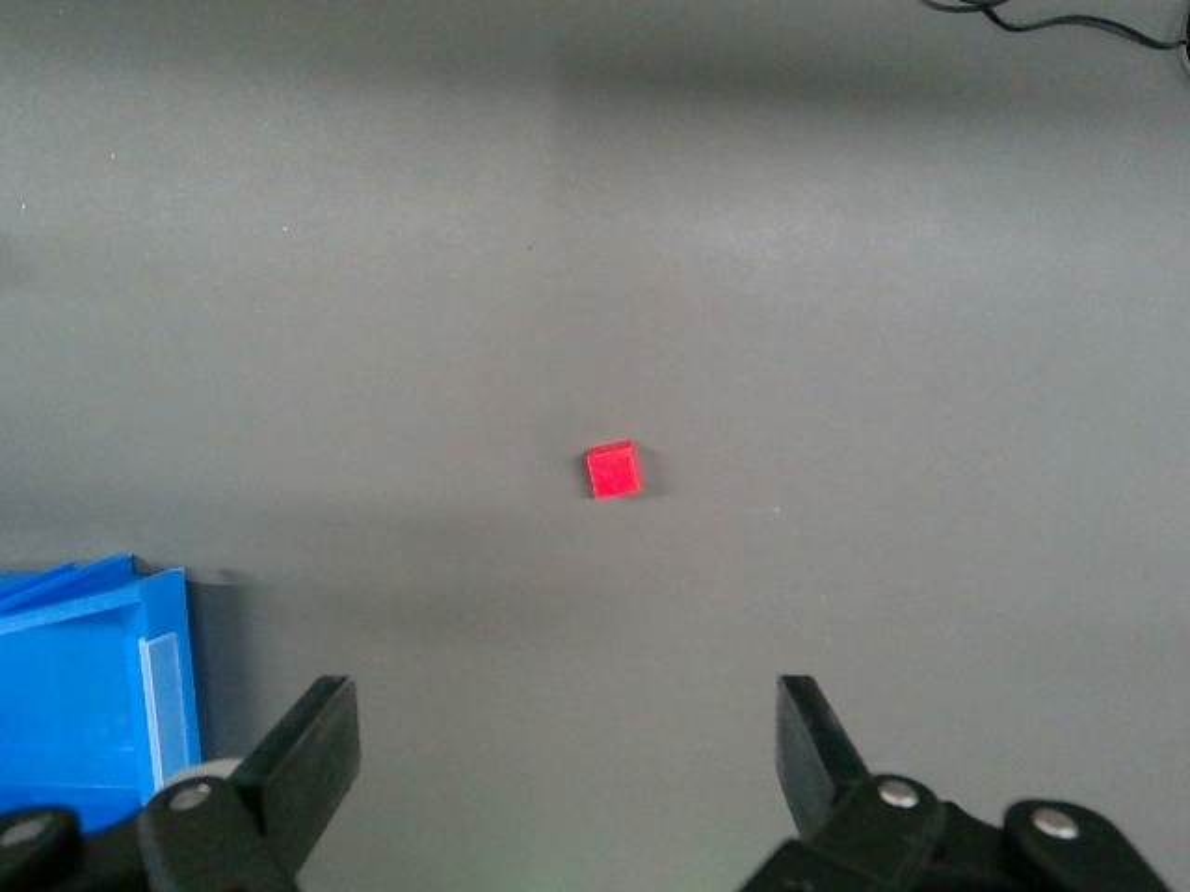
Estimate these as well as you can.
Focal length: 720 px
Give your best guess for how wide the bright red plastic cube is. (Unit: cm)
It's about 4.0 cm across.
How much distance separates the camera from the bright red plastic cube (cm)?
Roughly 57.3 cm from the viewpoint.
